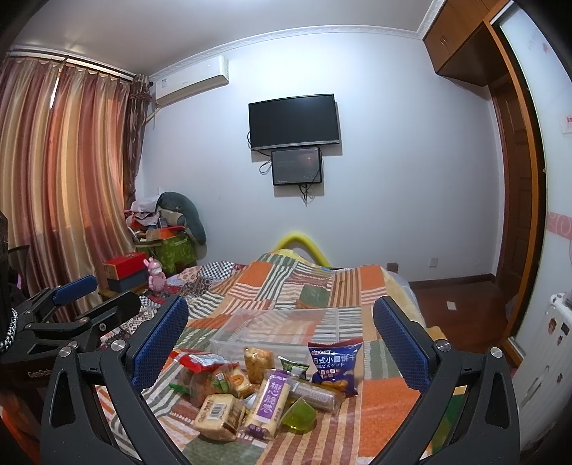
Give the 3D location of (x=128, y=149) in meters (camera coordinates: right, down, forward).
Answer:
(-1.577, -0.919, 1.780)

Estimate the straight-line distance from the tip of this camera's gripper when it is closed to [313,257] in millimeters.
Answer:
1757

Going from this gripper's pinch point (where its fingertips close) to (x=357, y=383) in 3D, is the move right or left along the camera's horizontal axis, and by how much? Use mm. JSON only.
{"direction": "right", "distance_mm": 140}

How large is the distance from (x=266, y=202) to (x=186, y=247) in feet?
2.752

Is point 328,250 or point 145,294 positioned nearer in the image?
point 145,294

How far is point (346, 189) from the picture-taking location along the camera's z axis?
169.8cm

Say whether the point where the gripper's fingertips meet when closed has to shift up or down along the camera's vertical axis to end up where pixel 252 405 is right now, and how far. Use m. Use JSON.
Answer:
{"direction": "down", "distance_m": 0.212}

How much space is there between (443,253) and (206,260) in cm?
227.5

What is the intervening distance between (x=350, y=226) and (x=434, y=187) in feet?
2.785

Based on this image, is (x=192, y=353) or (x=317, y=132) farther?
(x=317, y=132)

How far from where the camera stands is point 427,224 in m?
1.598

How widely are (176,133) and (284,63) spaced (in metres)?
1.271

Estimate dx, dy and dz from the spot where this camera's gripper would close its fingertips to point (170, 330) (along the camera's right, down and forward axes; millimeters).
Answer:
(-51, 6, -42)

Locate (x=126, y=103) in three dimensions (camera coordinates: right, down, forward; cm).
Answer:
(-167.5, -146.2, 164.5)

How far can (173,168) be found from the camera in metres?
1.989

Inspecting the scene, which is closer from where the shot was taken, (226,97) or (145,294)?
(145,294)

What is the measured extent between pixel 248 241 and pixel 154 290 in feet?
3.267

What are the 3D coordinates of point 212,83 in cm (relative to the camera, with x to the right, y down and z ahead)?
(-63.2, -147.2, 166.3)

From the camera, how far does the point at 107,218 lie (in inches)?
60.18

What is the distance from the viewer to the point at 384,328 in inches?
3.70

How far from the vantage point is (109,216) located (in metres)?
1.556

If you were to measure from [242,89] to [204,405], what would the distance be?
7.133 feet

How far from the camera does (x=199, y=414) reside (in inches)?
9.34

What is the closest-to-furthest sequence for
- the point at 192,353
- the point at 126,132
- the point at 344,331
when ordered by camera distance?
the point at 192,353 < the point at 344,331 < the point at 126,132

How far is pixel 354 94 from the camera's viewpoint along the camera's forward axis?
4.901 ft

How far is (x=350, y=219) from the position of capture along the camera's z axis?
5.724 feet

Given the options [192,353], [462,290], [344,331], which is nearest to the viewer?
[192,353]
